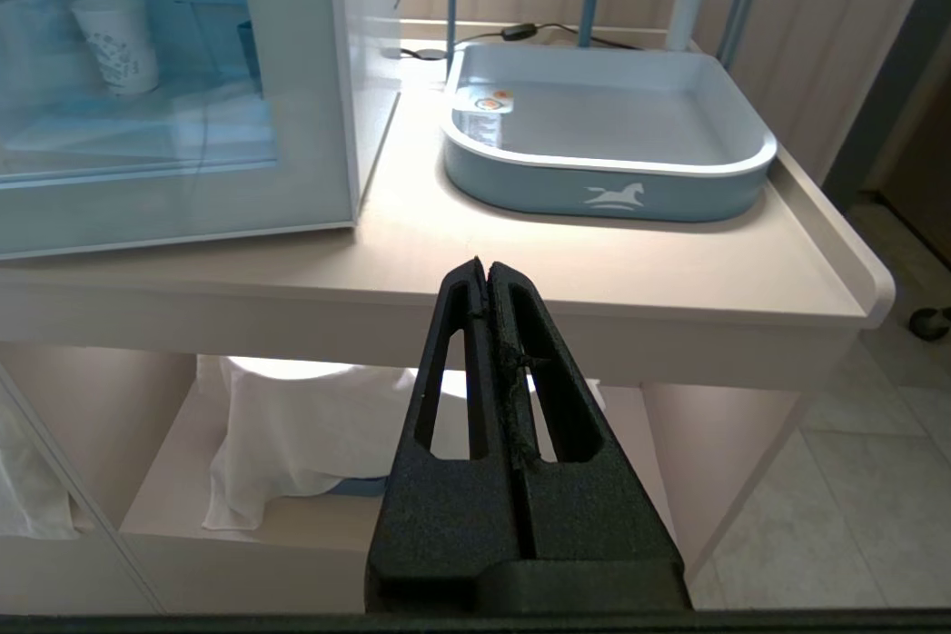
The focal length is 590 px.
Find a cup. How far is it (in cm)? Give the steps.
Pixel: (110, 14)
Opposite edges: (91, 50), (150, 38)
Span in pixels = sqrt((150 - 91)^2 + (50 - 38)^2) = 60 px
Real span: about 6.0 cm
Distance from the camera = focal length * real span / span in pixels = 590 * 6.0 / 60 = 59.0 cm
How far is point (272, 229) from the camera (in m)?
0.54
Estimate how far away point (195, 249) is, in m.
0.53
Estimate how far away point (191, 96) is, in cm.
65.1
